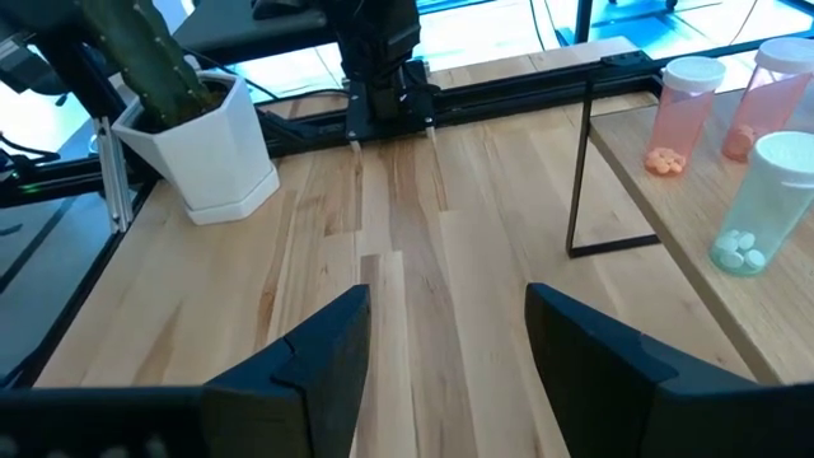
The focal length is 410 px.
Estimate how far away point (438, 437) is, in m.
0.299
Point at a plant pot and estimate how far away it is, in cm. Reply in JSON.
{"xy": [207, 154], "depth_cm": 44.3}
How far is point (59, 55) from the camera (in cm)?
47.9
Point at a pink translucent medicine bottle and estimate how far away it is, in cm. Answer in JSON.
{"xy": [693, 74], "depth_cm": 20.2}
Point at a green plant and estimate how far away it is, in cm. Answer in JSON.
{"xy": [125, 24], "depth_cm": 36.3}
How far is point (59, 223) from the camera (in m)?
0.570
